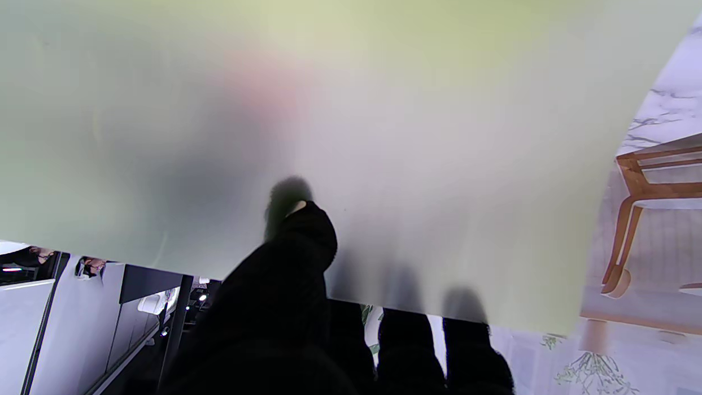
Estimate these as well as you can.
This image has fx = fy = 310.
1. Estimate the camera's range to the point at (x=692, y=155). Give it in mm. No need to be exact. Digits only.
430
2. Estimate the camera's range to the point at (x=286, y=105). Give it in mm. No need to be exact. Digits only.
115
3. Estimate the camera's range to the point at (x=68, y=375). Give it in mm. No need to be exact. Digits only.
3127
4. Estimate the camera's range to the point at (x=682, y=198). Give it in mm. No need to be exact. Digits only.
436
